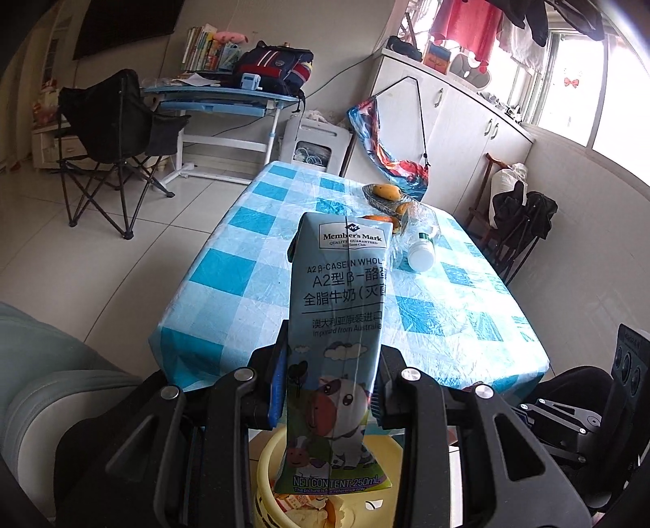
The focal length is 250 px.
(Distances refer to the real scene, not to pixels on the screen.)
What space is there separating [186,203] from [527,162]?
2183mm

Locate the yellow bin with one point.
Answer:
(264, 485)

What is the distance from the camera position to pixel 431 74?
0.99 metres

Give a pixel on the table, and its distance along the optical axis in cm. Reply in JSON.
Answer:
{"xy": [252, 260], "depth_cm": 26.6}

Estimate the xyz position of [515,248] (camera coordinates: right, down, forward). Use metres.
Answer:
(1.055, -0.083, 1.076)

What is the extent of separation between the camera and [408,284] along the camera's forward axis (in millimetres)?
315

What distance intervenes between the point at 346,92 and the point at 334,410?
162.5 cm

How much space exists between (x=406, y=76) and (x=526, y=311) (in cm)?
151.3

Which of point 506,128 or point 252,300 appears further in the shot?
point 506,128

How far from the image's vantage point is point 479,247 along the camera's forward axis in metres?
1.31

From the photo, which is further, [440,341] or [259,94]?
[259,94]

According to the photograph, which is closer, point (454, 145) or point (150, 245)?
point (150, 245)

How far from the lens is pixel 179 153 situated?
126.7 centimetres

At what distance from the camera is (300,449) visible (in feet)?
0.25

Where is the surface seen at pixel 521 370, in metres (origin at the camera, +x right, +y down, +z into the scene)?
(0.256, 0.137, 0.225)

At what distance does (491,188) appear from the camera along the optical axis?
1.32 meters

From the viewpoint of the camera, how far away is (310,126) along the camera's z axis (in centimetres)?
120.2

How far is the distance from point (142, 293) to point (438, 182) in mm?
1624

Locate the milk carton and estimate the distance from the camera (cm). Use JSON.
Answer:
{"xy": [336, 353], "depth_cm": 8.5}

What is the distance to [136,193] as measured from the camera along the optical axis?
41.33 inches
